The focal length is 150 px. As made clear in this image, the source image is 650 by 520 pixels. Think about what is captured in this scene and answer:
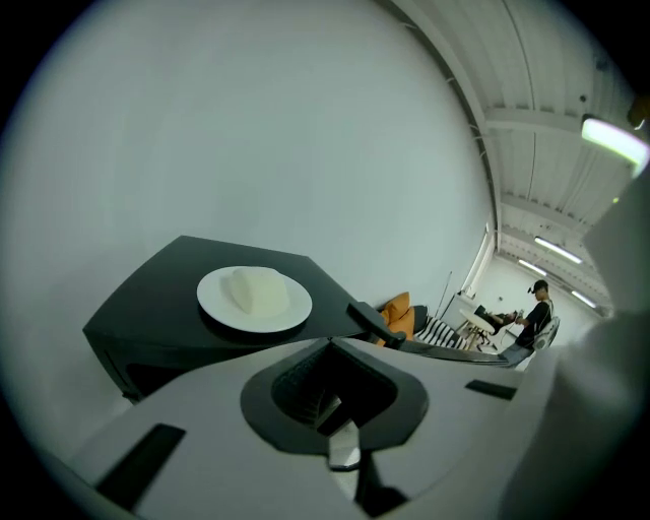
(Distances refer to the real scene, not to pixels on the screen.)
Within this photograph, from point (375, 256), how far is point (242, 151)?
836mm

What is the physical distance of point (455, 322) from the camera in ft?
7.355

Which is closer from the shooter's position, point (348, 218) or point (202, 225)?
point (202, 225)

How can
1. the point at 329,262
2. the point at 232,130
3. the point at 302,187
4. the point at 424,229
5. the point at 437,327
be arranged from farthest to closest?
1. the point at 437,327
2. the point at 424,229
3. the point at 329,262
4. the point at 302,187
5. the point at 232,130

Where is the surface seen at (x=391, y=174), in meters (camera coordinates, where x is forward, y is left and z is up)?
(0.744, -0.359, 0.486)

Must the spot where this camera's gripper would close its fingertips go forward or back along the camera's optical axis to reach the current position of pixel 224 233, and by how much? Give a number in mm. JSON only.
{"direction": "forward", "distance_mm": 362}

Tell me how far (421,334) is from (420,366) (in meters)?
1.940

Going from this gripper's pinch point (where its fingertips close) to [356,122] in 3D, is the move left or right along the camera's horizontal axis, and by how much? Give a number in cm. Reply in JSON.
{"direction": "right", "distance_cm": 12.9}

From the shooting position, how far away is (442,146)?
864 millimetres

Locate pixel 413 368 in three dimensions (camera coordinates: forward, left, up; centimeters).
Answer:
(6.3, -4.5, -5.5)

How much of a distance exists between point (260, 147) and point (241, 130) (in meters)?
0.087

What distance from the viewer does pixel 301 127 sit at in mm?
458

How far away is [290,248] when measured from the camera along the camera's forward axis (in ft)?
2.059

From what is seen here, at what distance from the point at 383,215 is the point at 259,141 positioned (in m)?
0.704

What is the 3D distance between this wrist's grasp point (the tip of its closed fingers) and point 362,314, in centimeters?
14.7

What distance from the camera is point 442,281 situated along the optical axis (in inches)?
65.87

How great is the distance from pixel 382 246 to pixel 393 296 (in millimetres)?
524

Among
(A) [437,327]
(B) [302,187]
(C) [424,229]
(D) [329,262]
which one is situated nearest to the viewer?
(B) [302,187]

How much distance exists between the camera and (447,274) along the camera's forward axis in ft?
5.544

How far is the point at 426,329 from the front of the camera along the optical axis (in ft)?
5.206

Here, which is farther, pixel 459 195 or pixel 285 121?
pixel 459 195

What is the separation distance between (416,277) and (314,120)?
1386 millimetres

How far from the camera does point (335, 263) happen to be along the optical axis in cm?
77.9

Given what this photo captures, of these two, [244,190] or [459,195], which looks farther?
[459,195]

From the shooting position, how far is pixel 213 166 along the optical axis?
0.371 metres

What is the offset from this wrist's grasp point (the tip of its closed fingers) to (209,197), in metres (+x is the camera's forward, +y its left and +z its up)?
(0.292, 0.385, 0.261)

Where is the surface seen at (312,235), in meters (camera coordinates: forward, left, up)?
(0.659, 0.063, 0.116)
